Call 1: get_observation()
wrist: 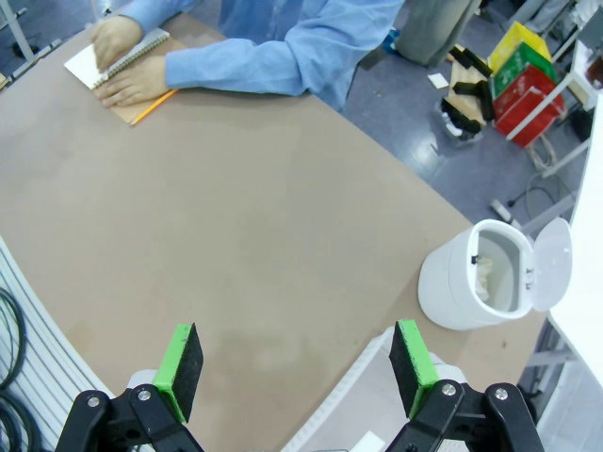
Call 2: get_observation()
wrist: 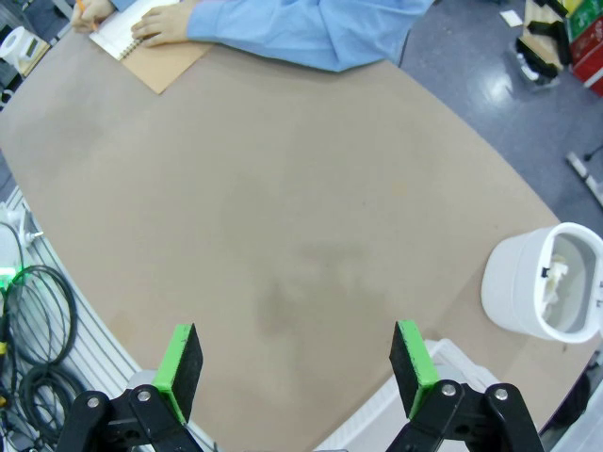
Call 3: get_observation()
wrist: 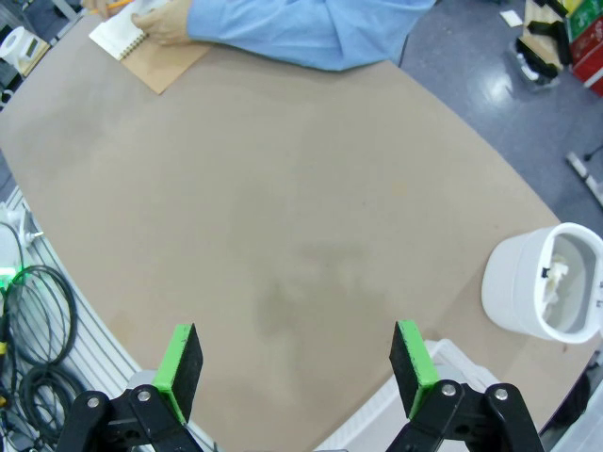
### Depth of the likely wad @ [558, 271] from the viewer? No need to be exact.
334 mm.

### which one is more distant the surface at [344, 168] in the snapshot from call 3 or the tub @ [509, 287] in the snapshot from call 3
The surface at [344, 168] in the snapshot from call 3.

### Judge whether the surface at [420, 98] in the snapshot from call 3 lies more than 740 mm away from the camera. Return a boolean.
False

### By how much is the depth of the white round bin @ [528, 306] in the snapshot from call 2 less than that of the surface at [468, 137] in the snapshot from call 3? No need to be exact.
152 mm.

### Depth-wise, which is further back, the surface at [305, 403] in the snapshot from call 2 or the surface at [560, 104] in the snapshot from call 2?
The surface at [560, 104] in the snapshot from call 2.

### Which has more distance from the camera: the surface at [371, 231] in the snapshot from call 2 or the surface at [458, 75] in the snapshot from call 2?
The surface at [458, 75] in the snapshot from call 2.

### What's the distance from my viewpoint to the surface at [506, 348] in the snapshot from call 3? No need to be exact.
414 mm.

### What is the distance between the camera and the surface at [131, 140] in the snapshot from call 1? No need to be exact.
528 mm.

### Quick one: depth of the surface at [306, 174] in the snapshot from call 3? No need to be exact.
463 mm.

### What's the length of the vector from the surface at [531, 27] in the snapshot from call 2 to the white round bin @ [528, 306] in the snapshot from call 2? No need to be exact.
1978 mm.

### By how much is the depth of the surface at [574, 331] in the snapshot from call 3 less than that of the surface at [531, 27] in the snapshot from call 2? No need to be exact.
1074 mm.

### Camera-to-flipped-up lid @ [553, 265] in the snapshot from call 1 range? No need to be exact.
353 mm.

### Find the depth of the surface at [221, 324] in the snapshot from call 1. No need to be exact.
454 mm.

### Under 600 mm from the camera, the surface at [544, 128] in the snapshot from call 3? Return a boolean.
False

